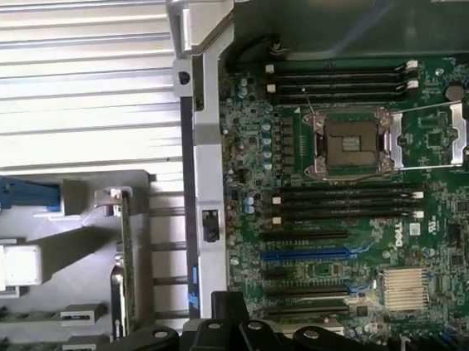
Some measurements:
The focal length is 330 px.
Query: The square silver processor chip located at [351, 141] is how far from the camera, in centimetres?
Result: About 34.9 cm
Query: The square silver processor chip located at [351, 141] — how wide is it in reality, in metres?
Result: About 0.056 m
